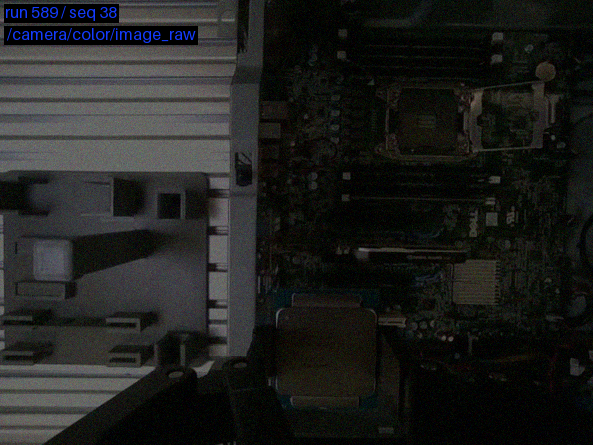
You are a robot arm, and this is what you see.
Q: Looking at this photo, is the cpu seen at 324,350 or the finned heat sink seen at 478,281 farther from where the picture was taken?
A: finned heat sink
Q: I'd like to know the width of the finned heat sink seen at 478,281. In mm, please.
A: 46
